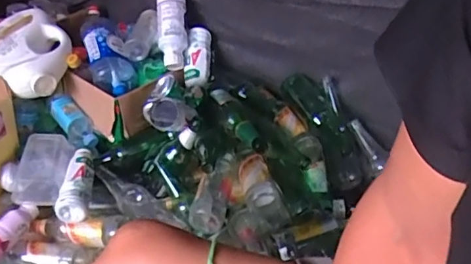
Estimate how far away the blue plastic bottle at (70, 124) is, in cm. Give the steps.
Endpoints: (55, 95), (94, 149)
Actual size ≈ 16.2 cm
Apparent size = sqrt((94 - 55)^2 + (149 - 95)^2) = 67 px
Focal length ≈ 510 px
Distance from the camera = focal length * actual size / apparent size = 510 * 16.2 / 67 = 123.3 cm
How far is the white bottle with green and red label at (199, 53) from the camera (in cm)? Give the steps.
Endpoints: (200, 26), (195, 86)
Actual size ≈ 14.5 cm
Apparent size = sqrt((200 - 195)^2 + (86 - 26)^2) = 60 px
Distance from the camera = focal length * actual size / apparent size = 510 * 14.5 / 60 = 123.2 cm
